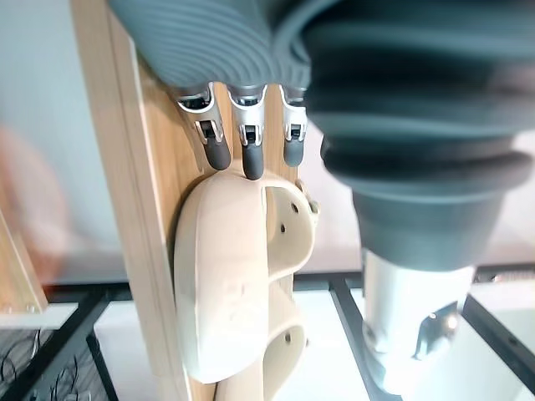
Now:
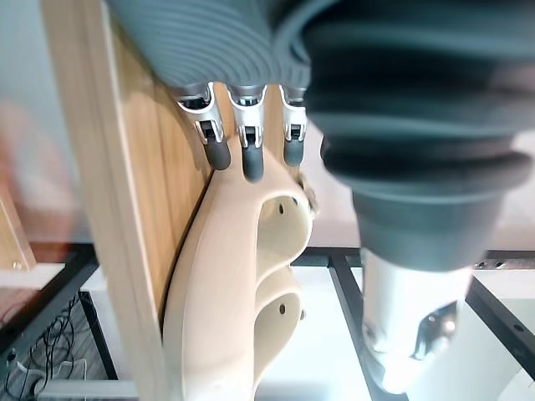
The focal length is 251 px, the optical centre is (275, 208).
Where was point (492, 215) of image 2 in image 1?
on the gripper
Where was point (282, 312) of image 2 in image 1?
[287, 341]
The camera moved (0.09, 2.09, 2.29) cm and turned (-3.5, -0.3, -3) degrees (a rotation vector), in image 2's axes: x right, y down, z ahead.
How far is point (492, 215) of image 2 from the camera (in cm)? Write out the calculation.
Same point in image 1: it moves with the camera, so can't triangulate
Depth by eye ≈ 5.1 cm
